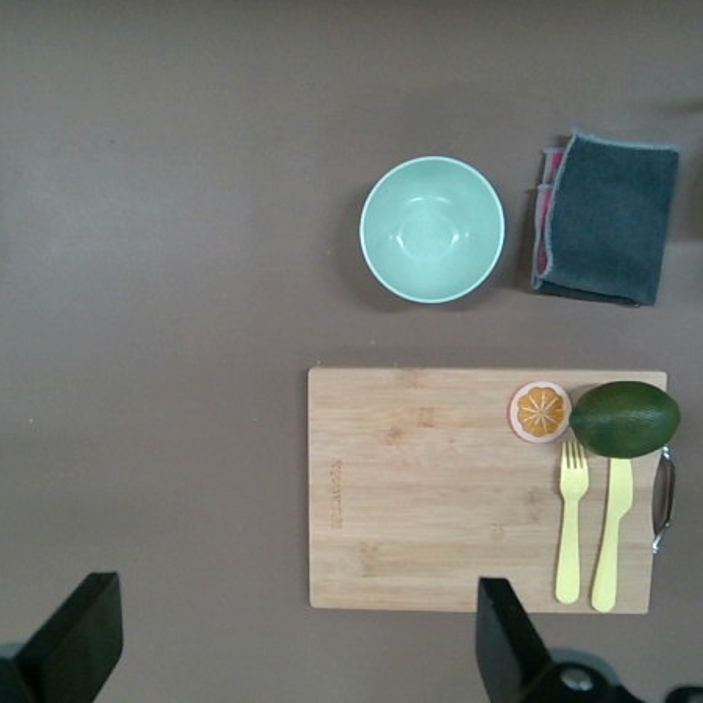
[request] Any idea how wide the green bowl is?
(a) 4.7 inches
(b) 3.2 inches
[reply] (a)
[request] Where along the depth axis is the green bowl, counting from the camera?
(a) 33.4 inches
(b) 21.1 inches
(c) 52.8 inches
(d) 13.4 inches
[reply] (b)
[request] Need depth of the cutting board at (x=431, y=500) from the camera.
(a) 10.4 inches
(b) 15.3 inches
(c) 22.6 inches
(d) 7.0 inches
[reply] (c)
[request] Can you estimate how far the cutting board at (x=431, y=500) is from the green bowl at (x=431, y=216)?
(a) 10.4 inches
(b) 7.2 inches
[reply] (a)
